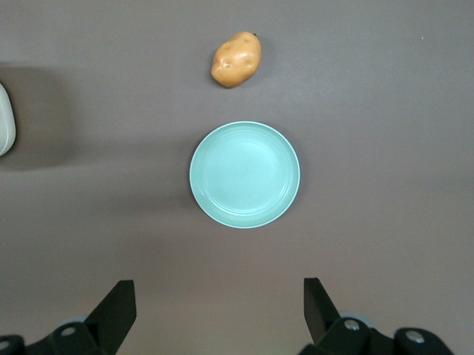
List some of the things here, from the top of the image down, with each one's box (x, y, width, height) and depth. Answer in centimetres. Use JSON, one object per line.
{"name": "yellow potato", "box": [211, 31, 50, 56], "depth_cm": 44.5}
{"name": "white plastic object", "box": [0, 84, 16, 72], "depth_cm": 47.9}
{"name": "turquoise plate", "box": [190, 121, 110, 108], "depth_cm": 52.5}

